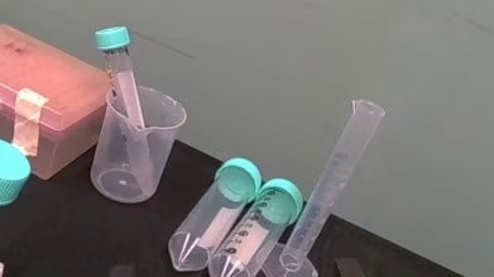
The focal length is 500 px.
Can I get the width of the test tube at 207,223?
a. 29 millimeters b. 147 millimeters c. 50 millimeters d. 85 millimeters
a. 29 millimeters
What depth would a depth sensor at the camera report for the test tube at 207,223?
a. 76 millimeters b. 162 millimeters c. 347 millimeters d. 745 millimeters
c. 347 millimeters
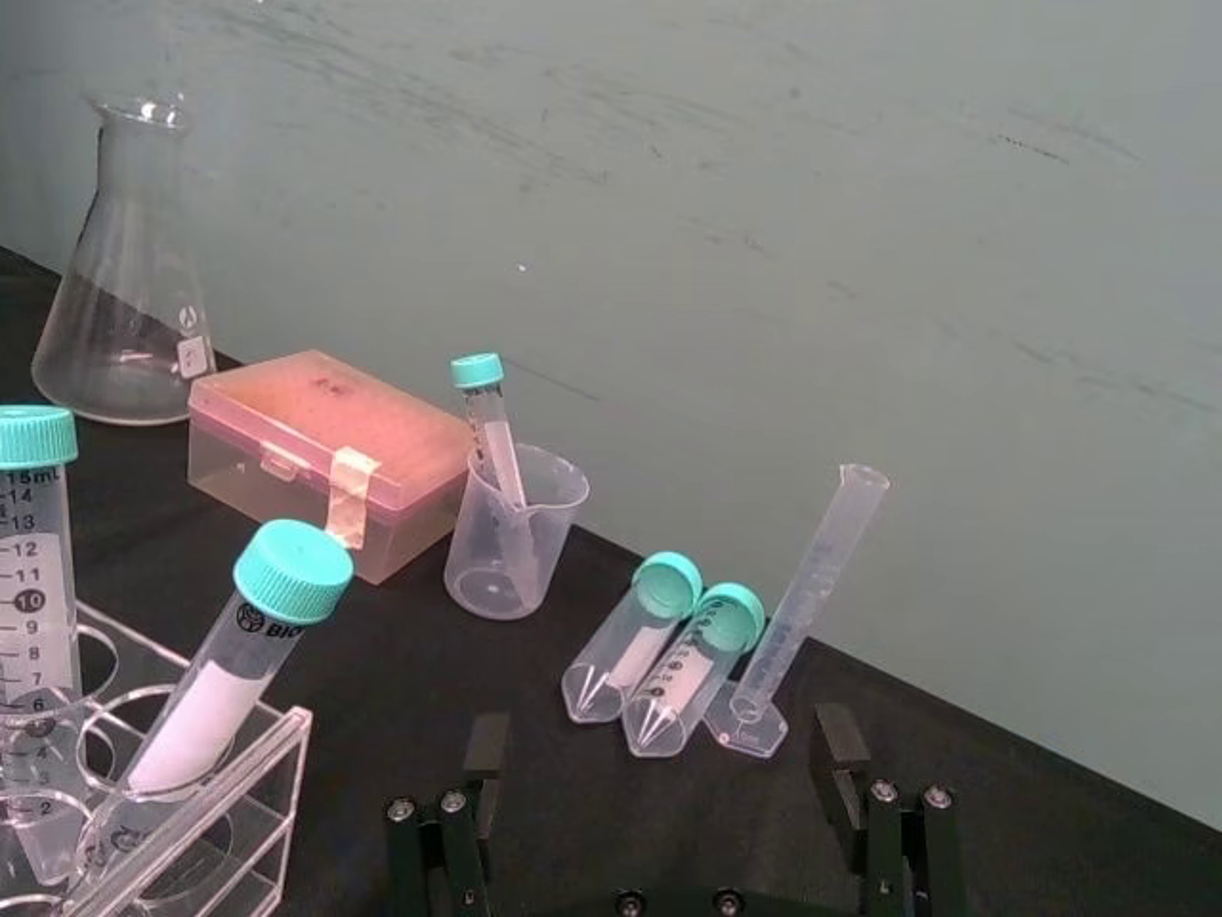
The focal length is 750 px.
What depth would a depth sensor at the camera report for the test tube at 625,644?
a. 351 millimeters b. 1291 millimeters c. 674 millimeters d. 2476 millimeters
a. 351 millimeters
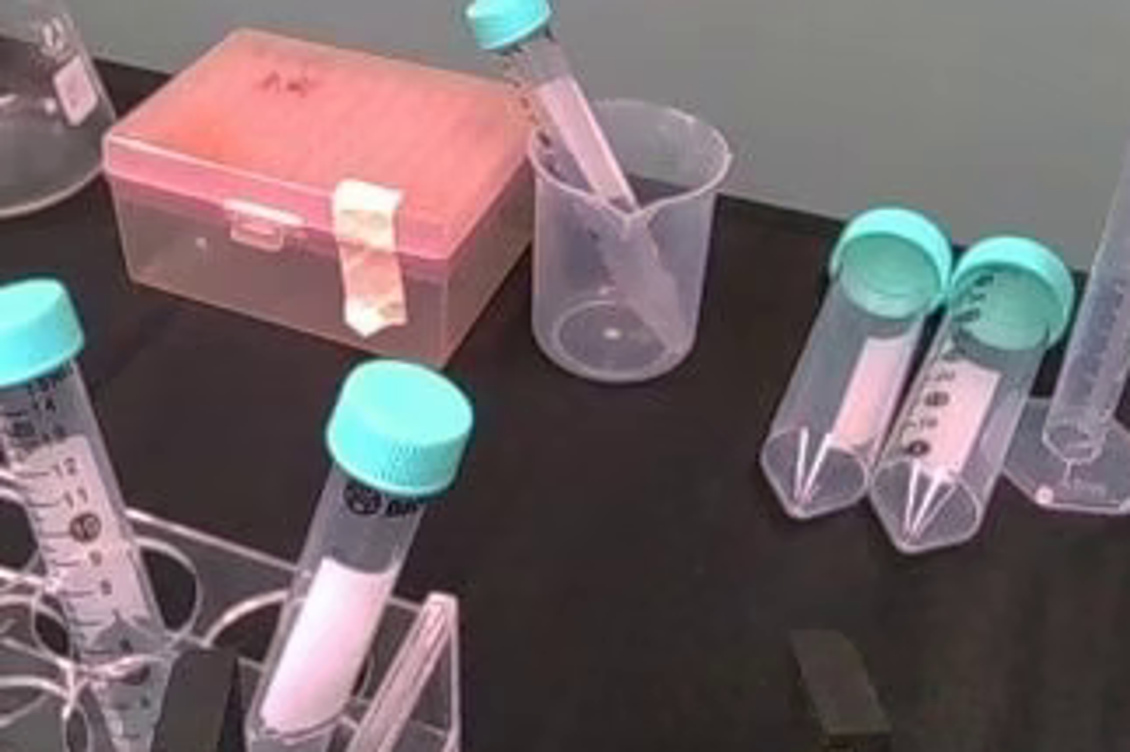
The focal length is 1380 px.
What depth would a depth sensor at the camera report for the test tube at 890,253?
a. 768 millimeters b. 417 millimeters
b. 417 millimeters
